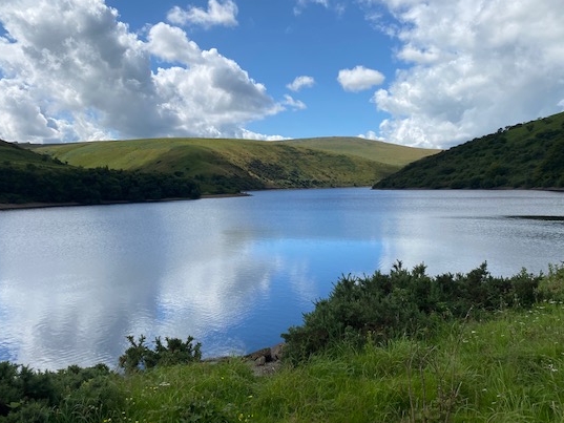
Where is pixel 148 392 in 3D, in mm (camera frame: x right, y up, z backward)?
(-2482, -3357, -7736)

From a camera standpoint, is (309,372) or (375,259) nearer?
(309,372)

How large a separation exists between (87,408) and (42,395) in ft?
2.75

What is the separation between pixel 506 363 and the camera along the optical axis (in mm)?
7978

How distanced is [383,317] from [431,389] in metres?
3.77

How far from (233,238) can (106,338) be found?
1470 inches

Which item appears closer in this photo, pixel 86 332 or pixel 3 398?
pixel 3 398

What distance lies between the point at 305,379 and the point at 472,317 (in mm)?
6209

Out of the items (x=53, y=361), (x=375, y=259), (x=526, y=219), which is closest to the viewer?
(x=53, y=361)

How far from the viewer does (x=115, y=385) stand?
7273 mm

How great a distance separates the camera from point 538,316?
37.1ft

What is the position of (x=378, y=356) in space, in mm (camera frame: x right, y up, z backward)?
(1986, -2999, -8838)

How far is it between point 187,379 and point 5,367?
10.7ft

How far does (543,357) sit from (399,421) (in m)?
3.49

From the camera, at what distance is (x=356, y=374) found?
334 inches

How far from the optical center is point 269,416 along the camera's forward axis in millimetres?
6930

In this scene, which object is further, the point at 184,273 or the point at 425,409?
the point at 184,273

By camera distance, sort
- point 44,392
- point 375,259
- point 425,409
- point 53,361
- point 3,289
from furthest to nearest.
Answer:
point 375,259, point 3,289, point 53,361, point 44,392, point 425,409

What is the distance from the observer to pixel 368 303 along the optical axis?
11.5m

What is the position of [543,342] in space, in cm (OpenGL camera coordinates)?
(525, -264, -877)

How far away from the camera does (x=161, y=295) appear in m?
30.2

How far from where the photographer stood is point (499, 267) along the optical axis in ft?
112

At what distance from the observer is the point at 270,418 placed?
685 cm
